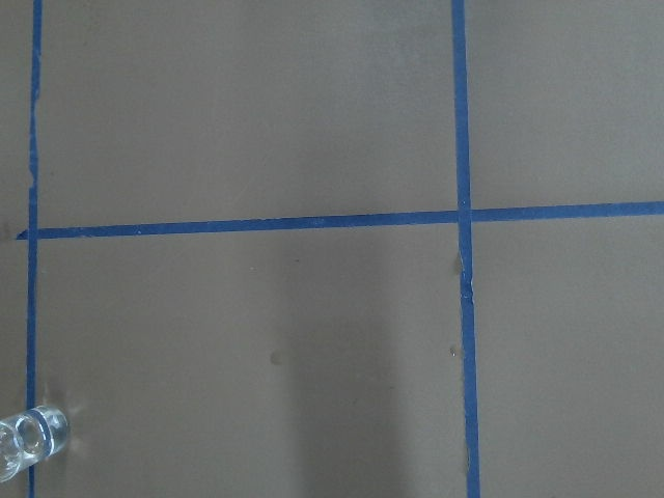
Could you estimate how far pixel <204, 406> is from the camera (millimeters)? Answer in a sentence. The camera is separated from pixel <204, 406> by 424 mm.
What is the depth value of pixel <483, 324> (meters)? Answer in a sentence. Pixel <483, 324> has a depth from the camera of 0.386 m.
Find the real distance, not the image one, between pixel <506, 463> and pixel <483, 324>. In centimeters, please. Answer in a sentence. The straight-line distance between pixel <506, 463> and pixel <483, 324> is 11.0 cm.
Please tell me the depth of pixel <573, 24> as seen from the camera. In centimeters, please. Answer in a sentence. In this image, the depth of pixel <573, 24> is roughly 38.4 cm.
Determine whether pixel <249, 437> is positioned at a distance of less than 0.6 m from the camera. Yes.
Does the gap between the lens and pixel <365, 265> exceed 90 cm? No.
